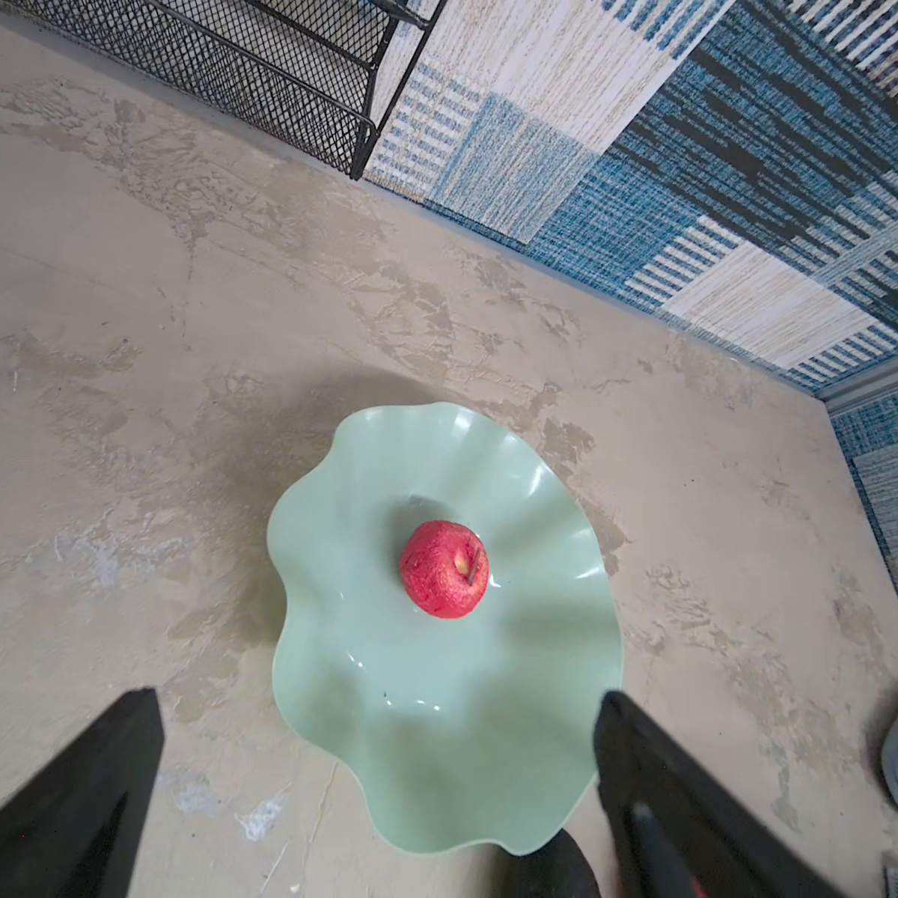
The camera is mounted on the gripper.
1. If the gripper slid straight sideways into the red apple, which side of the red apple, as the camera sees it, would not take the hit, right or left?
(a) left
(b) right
b
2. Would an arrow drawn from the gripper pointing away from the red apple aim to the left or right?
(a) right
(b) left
b
